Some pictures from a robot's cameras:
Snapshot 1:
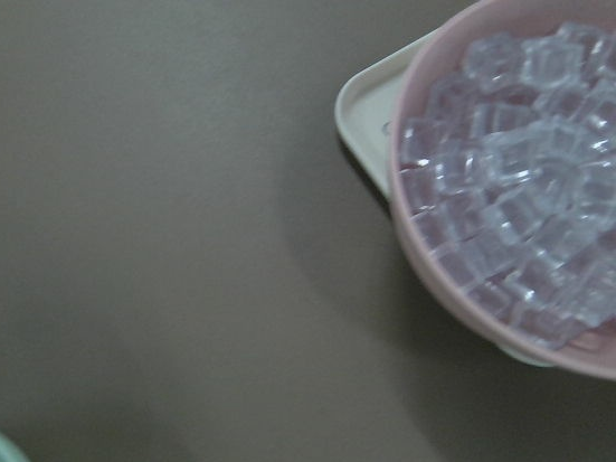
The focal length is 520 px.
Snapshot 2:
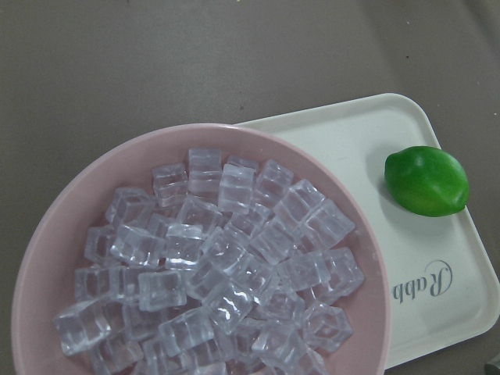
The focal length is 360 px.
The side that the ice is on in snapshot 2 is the right.
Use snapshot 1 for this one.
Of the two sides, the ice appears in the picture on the right.
